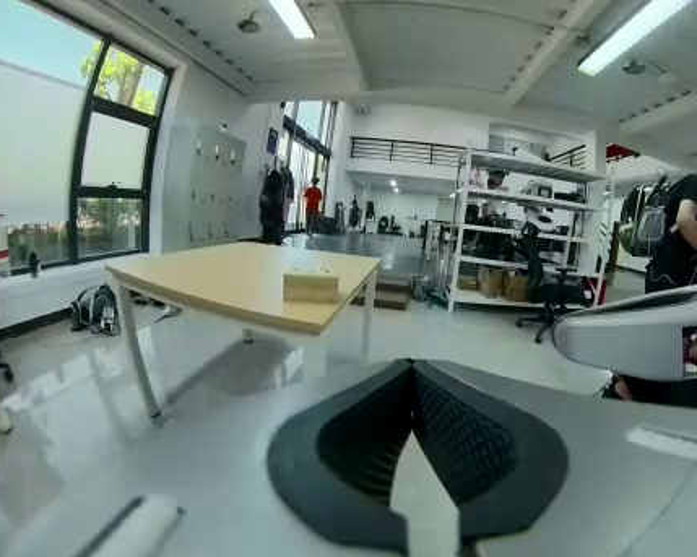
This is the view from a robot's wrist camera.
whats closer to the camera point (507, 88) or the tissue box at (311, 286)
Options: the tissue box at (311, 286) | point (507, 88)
the tissue box at (311, 286)
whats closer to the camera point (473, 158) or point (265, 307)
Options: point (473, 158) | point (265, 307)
point (265, 307)
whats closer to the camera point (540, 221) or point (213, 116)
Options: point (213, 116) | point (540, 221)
point (540, 221)
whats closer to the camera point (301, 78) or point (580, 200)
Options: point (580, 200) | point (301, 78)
point (580, 200)
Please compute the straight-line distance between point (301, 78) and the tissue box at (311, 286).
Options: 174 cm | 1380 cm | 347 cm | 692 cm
347 cm
